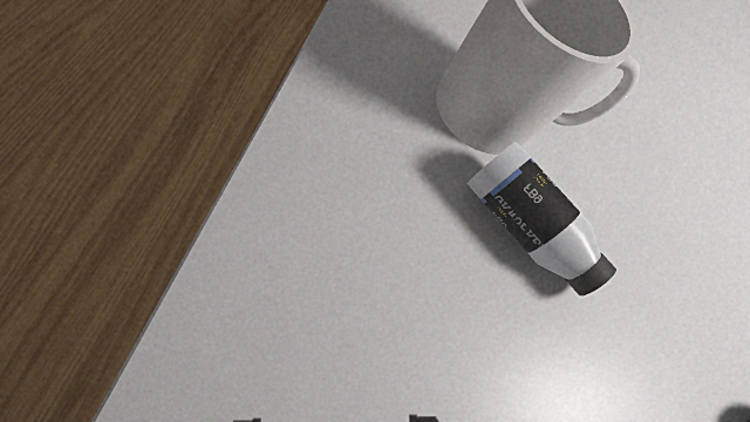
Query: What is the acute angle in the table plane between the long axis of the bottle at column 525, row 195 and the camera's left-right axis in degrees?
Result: 48
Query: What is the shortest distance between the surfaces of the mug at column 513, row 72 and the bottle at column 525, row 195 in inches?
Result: 0.3
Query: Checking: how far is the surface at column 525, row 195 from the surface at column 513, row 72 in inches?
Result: 3.1
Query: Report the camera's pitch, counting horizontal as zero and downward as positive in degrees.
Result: 59
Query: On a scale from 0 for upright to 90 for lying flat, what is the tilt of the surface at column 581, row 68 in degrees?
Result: 1
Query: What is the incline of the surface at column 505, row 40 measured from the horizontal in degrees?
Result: 89
